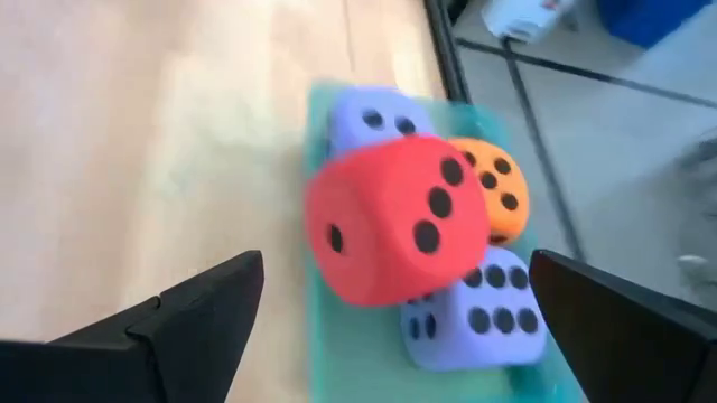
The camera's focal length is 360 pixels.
orange die pixel: x=499, y=195
teal tray (x, y): x=337, y=337
measured depth of the red die at x=398, y=218: 0.17 meters
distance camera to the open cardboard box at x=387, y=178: can't see any open cardboard box
shallower of the surface at x=267, y=59 and the surface at x=558, y=234: the surface at x=267, y=59
